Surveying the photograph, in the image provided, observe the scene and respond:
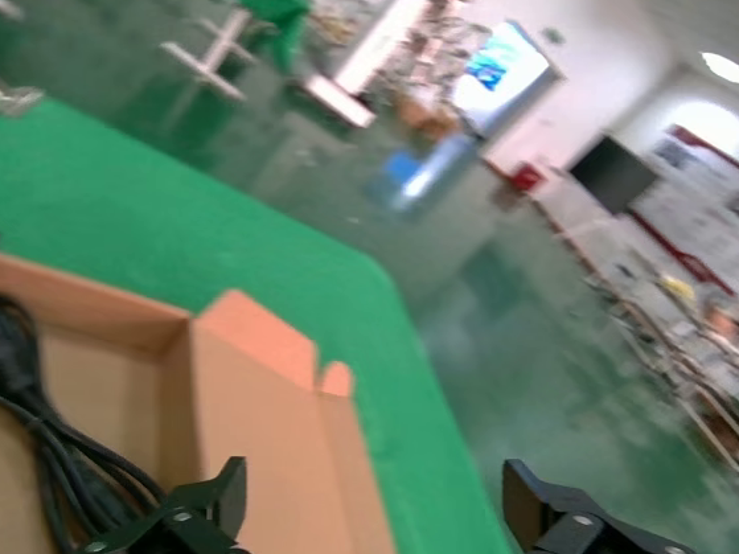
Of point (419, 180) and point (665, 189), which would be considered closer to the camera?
point (419, 180)

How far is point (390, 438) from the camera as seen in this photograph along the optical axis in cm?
56.6

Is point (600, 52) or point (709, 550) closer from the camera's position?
point (709, 550)

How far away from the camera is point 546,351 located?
11.758 ft

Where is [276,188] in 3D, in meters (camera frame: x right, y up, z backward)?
(-0.527, 0.504, -2.943)

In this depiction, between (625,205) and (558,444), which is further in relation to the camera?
(625,205)

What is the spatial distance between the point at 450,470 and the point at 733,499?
406.5 centimetres

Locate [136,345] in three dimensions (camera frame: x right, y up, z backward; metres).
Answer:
(-0.192, -0.057, -0.422)

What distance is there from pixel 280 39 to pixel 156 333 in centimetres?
283.4

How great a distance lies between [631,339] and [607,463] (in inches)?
105.04

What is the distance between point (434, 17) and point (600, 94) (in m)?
3.195

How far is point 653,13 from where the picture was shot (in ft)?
20.076

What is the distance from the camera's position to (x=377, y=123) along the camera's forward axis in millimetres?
5382

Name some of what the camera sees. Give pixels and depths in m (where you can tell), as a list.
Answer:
- wall (254, 409): 0.428 m
- cord (15, 395)

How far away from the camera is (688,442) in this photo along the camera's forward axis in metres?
3.928

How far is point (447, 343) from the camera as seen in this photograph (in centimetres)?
275.0

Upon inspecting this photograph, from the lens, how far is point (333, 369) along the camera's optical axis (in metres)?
0.549

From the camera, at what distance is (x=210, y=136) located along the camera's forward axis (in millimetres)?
2900
